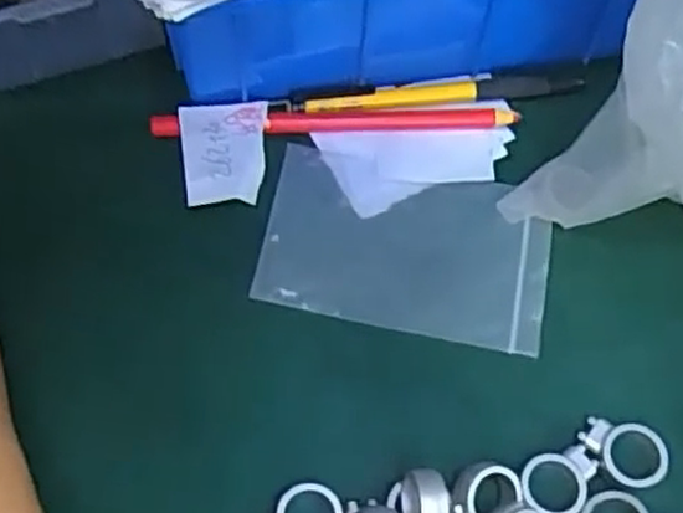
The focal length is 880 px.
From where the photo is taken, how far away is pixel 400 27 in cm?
43.2

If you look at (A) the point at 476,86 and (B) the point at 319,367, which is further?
(A) the point at 476,86

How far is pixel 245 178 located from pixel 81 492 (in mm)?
153

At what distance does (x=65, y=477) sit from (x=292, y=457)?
8.8 centimetres

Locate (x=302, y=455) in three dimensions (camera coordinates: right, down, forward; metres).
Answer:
(-0.015, 0.078, 0.344)

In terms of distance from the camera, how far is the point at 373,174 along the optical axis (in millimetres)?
409

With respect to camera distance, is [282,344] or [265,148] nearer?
[282,344]

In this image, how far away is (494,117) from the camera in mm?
420

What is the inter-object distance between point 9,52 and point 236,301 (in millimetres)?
155

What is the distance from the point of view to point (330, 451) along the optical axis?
1.136ft

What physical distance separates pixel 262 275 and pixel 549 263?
0.127 metres

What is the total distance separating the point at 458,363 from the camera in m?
0.370

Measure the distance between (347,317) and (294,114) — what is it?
0.104 m

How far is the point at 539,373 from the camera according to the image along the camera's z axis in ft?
1.212

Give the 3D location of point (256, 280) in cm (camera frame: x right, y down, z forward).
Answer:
(-3.7, 1.0, 37.7)

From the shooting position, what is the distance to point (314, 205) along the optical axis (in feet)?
1.316

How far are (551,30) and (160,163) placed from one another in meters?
0.190

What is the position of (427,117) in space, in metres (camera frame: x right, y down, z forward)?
(0.041, -0.066, 0.421)

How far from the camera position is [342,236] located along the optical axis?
394mm

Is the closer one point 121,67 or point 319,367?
point 319,367

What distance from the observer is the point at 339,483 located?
0.341 metres
